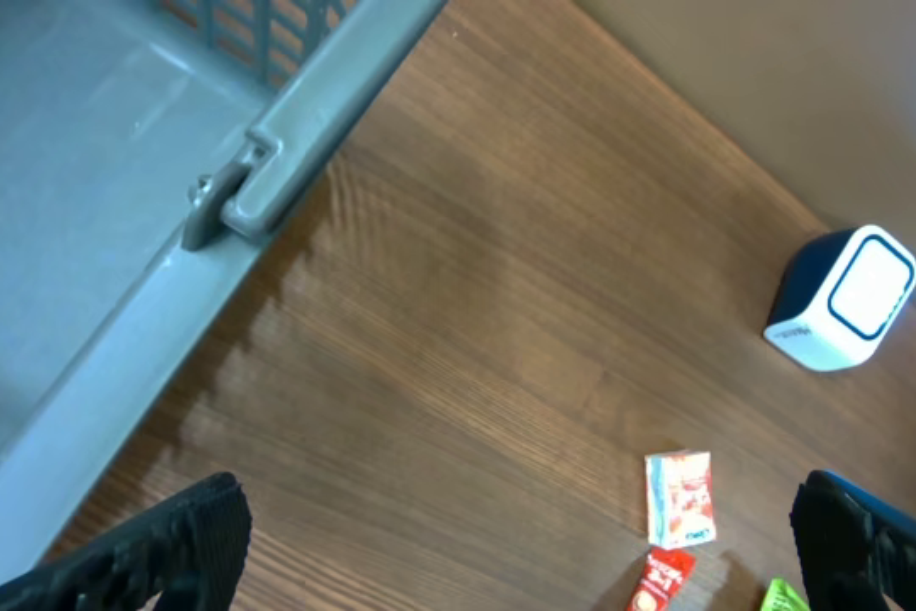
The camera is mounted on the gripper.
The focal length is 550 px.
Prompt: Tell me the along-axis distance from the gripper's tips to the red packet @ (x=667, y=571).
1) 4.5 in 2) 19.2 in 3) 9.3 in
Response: 3) 9.3 in

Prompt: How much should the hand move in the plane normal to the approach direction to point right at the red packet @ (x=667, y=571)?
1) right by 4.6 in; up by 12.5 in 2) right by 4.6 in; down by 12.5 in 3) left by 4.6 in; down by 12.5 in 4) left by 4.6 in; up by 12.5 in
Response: 2) right by 4.6 in; down by 12.5 in

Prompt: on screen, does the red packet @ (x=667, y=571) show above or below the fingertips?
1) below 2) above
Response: 1) below

